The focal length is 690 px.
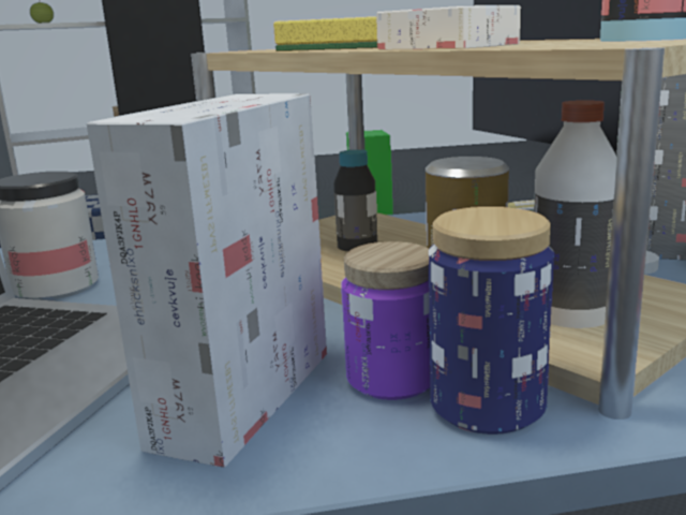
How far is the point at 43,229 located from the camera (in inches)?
26.41

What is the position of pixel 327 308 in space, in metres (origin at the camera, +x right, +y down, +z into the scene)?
(-0.014, 0.047, 0.637)

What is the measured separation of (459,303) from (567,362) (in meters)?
0.124

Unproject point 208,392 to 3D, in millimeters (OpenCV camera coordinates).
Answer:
(-77, 77, 395)

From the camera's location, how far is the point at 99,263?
2.640 feet

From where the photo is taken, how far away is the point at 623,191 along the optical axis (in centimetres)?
39.0

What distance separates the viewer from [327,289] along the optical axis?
0.654 m

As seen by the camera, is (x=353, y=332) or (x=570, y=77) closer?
(x=570, y=77)

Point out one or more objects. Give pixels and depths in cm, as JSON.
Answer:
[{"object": "bottle", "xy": [355, 201], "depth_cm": 72.1}, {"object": "jar", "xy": [45, 234], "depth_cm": 67.3}, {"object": "box", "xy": [448, 28], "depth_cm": 50.1}]

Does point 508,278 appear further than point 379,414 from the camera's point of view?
No

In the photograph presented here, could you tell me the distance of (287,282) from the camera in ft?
1.542

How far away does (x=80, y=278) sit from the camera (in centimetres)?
70.4

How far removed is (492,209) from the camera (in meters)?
0.439

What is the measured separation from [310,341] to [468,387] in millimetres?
142

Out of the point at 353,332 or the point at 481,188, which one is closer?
the point at 353,332

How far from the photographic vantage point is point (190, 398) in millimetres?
402

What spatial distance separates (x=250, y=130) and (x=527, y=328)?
0.201 m

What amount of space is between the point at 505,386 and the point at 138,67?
1649 mm
